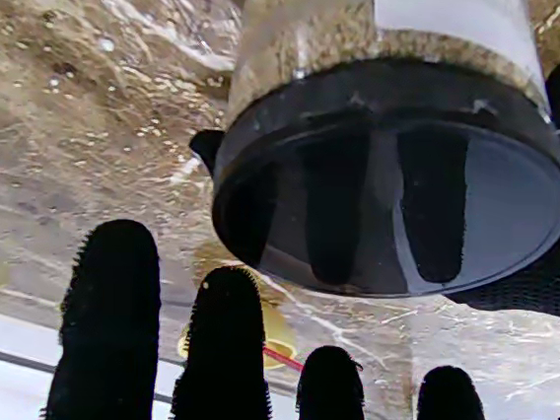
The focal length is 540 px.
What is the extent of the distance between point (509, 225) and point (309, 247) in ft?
0.125

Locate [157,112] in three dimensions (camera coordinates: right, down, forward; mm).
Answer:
(-53, -42, 249)

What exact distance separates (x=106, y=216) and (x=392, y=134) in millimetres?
284

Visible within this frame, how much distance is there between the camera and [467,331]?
464mm

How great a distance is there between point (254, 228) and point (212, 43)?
126mm

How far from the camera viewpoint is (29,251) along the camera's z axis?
39.9 centimetres

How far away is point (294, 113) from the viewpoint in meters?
0.087

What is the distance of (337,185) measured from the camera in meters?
0.092

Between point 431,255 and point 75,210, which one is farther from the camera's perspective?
point 75,210

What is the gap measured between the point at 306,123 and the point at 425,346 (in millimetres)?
469

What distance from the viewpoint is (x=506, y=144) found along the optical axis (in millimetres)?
84

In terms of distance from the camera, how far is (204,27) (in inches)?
8.04

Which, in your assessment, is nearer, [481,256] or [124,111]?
[481,256]

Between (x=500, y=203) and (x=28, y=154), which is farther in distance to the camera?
(x=28, y=154)

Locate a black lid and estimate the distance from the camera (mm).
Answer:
(393,191), 92 mm

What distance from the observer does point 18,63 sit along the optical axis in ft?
0.765

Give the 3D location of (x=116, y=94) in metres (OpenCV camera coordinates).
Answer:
(-0.068, -0.048, 0.242)

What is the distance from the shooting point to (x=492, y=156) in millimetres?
85
